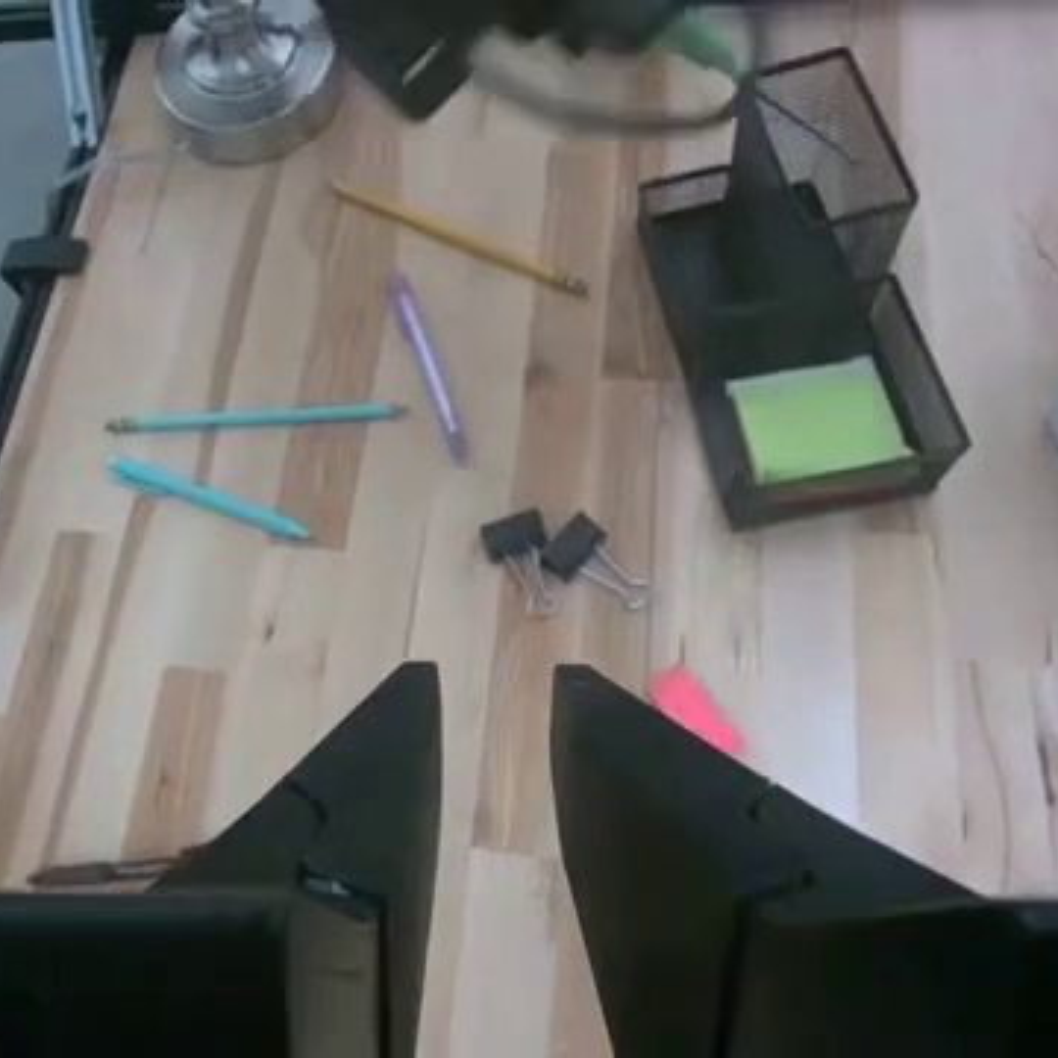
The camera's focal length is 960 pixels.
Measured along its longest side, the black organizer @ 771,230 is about 21.7 cm.
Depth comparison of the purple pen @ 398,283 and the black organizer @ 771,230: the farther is the purple pen.
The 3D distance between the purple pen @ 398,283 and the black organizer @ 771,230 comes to 21.7 cm.
